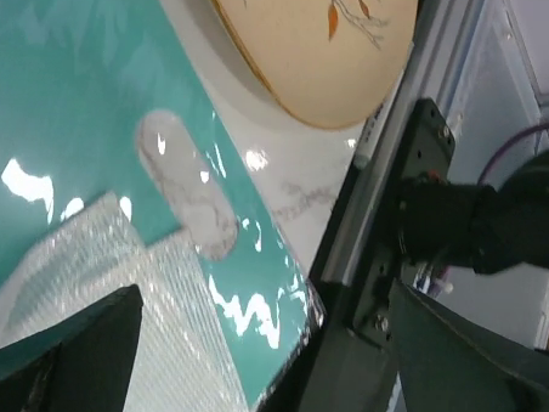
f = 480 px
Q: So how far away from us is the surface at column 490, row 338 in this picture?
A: 97 millimeters
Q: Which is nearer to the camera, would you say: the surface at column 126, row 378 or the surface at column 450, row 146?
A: the surface at column 126, row 378
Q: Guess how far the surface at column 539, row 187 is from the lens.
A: 280 millimeters
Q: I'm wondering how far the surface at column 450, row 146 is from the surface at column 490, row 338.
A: 352 millimeters
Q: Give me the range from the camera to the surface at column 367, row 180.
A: 359 millimeters
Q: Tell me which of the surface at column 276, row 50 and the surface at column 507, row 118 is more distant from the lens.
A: the surface at column 507, row 118
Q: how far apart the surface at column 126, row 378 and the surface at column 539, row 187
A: 254 millimeters
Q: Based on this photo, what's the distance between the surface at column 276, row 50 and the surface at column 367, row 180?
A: 138 millimeters
